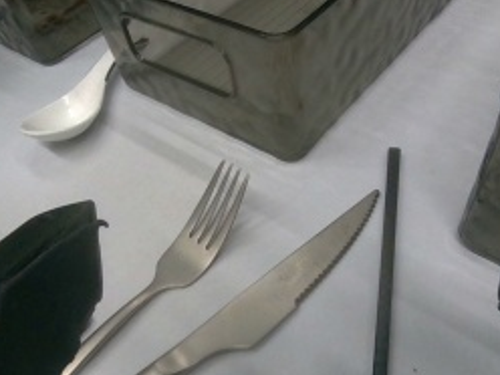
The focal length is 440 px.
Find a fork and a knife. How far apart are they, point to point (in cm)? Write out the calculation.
Fork: pixel (186, 261), depth ≈ 20.4 cm
Knife: pixel (257, 311), depth ≈ 18.3 cm
Difference across the image ≈ 3.7 cm
Depth difference = 20.4 − 18.3 = 2.1 cm
Total distance = √(difference across the image² + depth difference²) = √(3.7² + 2.1²) = 4.3 cm
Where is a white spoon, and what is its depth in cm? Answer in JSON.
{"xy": [65, 117], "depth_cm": 27.6}
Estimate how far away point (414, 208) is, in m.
0.206
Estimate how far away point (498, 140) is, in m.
0.143
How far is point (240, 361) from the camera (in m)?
0.172
